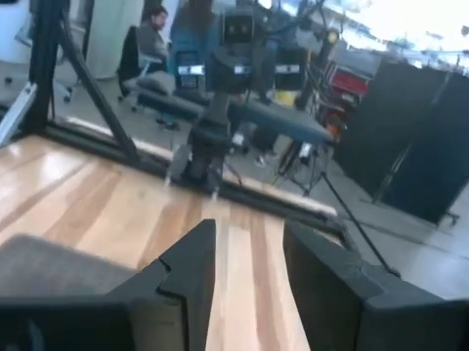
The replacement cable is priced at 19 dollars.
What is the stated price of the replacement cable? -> 19 dollars
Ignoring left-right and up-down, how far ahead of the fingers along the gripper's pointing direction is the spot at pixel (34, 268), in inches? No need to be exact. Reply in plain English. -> The fingertips would come level with the spot at pixel (34, 268) after a forward move of 6 inches.
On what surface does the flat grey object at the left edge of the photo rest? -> The wooden tabletop
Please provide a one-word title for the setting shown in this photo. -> Workshop
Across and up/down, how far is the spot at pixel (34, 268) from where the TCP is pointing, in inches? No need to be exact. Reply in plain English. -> Aligning the claw with the spot at pixel (34, 268) in the gripper's frame takes 7 inches to the left and 5 inches down.
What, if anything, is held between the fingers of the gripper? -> Nothing
